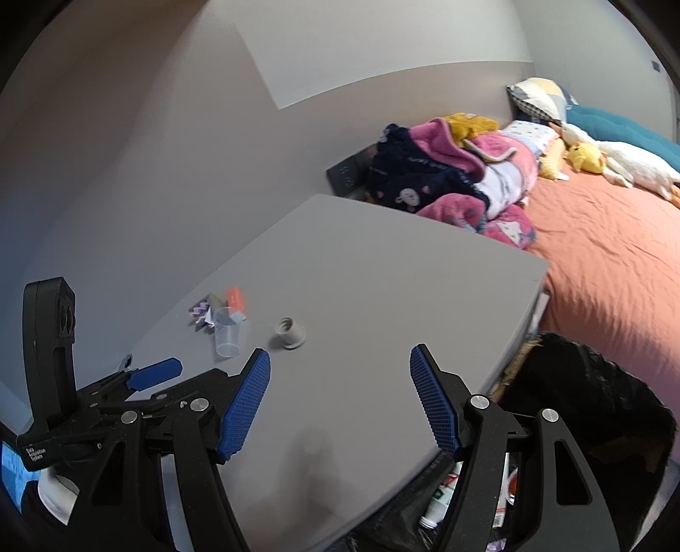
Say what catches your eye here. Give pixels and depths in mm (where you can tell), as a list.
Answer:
- grey wall (149, 149): 321 mm
- orange sheet (616, 255)
- black bin bag (595, 408)

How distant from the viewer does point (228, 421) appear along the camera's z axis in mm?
70

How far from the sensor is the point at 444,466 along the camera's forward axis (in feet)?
0.744

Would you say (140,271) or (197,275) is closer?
(140,271)

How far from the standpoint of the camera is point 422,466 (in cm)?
16.6

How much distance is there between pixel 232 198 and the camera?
18.34 inches

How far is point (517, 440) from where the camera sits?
61 millimetres

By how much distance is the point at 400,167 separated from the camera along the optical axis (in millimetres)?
505

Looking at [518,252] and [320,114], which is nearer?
[518,252]

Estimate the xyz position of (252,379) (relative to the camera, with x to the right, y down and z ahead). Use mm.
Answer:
(-36, 38, 97)

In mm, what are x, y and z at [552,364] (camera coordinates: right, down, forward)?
(294, 109, 262)

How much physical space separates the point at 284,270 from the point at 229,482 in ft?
1.015

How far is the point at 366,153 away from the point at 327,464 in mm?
648

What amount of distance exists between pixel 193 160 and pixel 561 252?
2.957 feet

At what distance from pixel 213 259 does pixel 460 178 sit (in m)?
0.515

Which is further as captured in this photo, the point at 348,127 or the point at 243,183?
the point at 348,127

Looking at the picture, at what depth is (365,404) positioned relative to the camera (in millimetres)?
215

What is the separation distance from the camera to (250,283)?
0.416 m
